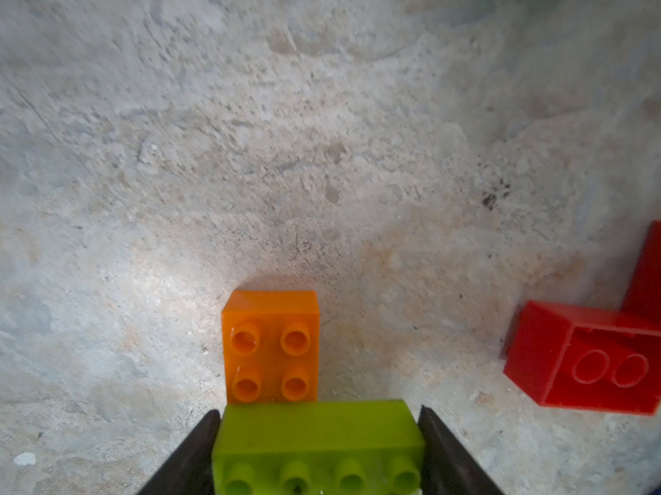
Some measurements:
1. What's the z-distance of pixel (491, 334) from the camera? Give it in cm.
11 centimetres.
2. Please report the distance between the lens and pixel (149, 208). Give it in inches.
3 inches.
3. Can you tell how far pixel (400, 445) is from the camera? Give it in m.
0.08 metres.
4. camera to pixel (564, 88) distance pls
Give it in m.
0.09 metres.
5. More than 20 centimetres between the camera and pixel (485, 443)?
No.
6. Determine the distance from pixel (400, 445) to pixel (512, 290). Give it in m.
0.07 metres.
